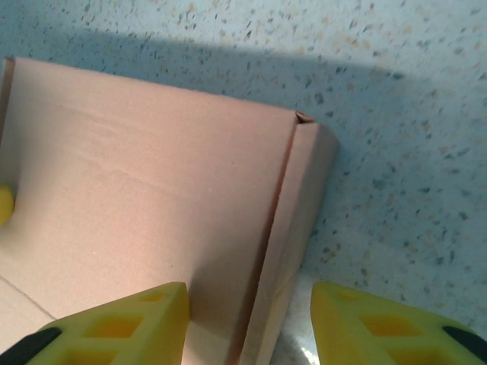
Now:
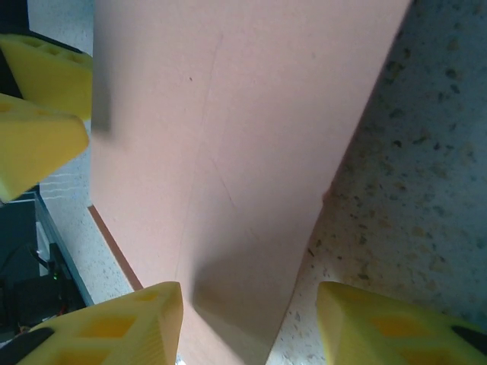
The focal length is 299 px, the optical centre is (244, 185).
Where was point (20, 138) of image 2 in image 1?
out of view
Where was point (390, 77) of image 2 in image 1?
[325, 258]
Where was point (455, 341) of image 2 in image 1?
on the gripper
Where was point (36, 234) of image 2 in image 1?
out of view
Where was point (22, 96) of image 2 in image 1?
out of view
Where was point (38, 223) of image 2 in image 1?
out of view
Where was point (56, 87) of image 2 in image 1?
out of view
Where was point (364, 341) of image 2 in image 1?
on the gripper
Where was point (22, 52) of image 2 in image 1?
out of view
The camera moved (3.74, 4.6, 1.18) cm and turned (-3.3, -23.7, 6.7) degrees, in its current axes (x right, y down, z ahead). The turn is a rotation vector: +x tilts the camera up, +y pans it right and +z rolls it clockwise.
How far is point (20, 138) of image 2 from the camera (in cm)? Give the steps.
Match in image 1: out of view, so can't triangulate
Depth ≈ 10.5 cm
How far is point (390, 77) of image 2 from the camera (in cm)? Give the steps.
Match in image 1: (325, 258)
Lens distortion: small
With the camera's turn undone = (325, 258) rotated by (3.3, 23.7, -6.7) degrees = (492, 235)
Shift in y = 235 − 77 = 158 px
Pixels from centre = 235 − 185 = 50 px
Depth = (focal length × move down − pixels from centre × move ahead) ÷ shift = (299 × 4.6 − 50 × 1.18) ÷ 158 = (1375.4 − 59) ÷ 158 = 1316.4 ÷ 158 = 8.3 cm
